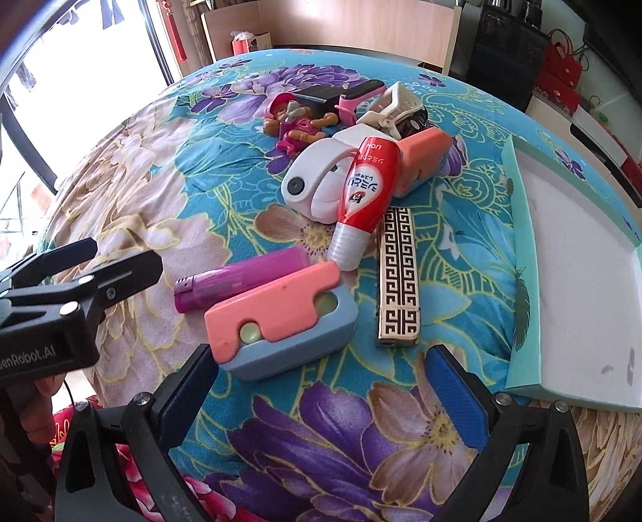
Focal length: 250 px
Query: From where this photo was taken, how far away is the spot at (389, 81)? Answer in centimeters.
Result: It's 24.7 cm away.
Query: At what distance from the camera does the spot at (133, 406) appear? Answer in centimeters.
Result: It's 5.6 cm away.
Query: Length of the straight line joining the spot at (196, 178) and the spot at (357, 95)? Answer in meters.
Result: Somewhere around 0.150 m.
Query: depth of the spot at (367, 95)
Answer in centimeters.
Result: It's roughly 16.1 cm from the lens.
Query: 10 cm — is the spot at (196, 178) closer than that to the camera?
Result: No.
